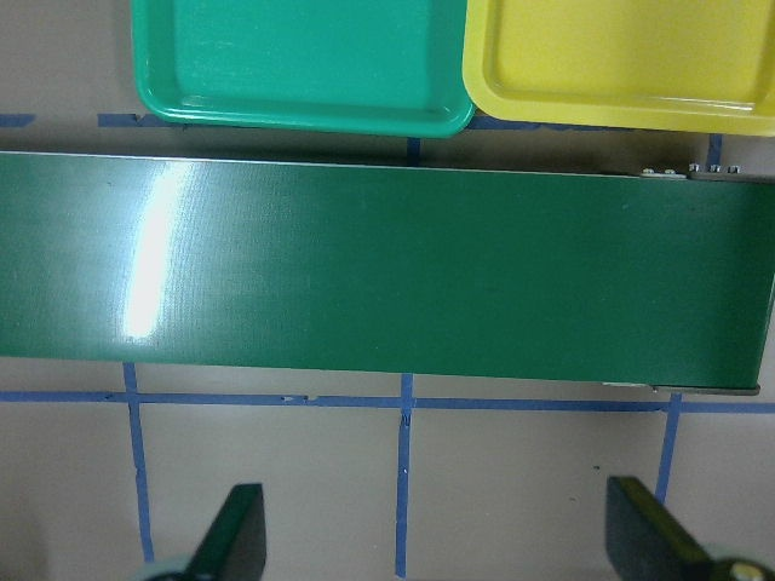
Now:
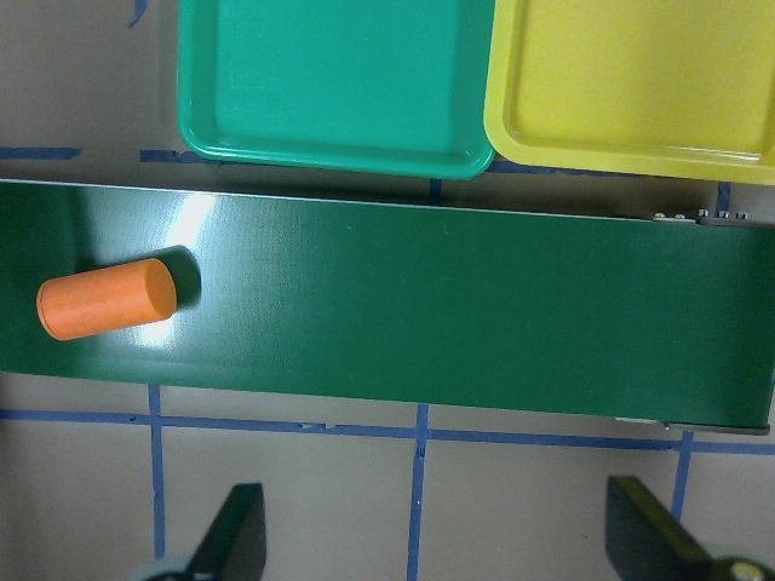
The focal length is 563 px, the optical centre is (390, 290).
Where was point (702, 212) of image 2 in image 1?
[693, 166]
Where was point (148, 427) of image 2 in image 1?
[125, 405]
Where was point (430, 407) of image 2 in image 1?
[415, 376]
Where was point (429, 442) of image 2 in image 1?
[414, 411]
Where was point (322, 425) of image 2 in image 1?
[305, 397]
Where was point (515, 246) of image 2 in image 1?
[498, 207]
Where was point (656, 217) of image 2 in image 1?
[645, 173]
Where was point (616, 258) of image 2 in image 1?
[604, 217]
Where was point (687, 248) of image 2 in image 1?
[677, 205]
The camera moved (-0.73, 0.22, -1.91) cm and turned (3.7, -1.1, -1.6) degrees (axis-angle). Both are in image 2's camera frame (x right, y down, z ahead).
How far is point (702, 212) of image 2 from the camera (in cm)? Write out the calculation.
Same point in image 1: (693, 166)
Lens distortion: small
With the camera's turn undone = (693, 166) rotated by (-3.7, 1.1, 1.6) degrees = (706, 211)
Shift in x = 706 - 702 = 4 px, too small to triangulate
Depth ≈ 40.2 cm
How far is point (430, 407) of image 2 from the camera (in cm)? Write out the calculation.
Same point in image 1: (415, 376)
Lens distortion: small
With the camera's turn undone = (415, 376) rotated by (-3.7, 1.1, 1.6) degrees = (423, 415)
Shift in y = 415 - 407 = 8 px, too small to triangulate
Depth ≈ 50.5 cm
